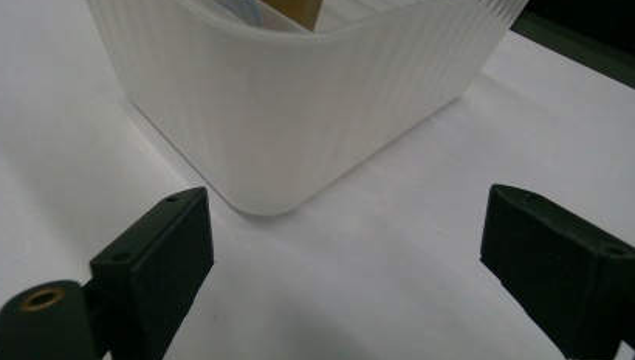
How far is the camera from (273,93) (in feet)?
0.321

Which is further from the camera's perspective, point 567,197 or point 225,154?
point 567,197

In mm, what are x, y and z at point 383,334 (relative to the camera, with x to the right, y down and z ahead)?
(26, 62, 134)

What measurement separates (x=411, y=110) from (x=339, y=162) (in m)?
0.061

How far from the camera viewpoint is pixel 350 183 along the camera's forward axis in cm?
18.4

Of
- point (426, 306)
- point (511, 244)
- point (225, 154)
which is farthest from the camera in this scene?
point (426, 306)

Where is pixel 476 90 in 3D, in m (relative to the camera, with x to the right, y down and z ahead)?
(0.133, -0.075, 0.280)

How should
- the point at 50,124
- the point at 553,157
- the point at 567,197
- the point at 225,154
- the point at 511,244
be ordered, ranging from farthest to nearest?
the point at 553,157 → the point at 567,197 → the point at 50,124 → the point at 225,154 → the point at 511,244

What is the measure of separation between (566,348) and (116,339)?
0.090 metres

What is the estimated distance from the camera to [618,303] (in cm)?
6.4

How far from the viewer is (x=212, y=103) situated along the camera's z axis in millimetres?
110

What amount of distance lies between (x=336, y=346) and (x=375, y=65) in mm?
105

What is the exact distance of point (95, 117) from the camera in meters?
0.176

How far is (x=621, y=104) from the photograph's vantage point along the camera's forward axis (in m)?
0.321

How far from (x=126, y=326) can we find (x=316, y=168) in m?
0.094

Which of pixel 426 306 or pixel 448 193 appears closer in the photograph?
pixel 426 306

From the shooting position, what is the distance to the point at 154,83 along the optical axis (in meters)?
0.140

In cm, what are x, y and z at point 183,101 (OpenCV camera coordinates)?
(-5.0, -2.9, 12.6)

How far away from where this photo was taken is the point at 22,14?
0.222 metres

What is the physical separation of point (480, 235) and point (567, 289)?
115 mm

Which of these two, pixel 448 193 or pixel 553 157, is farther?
pixel 553 157

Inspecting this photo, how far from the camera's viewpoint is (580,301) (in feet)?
0.219

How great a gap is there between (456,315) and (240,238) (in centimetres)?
10.0
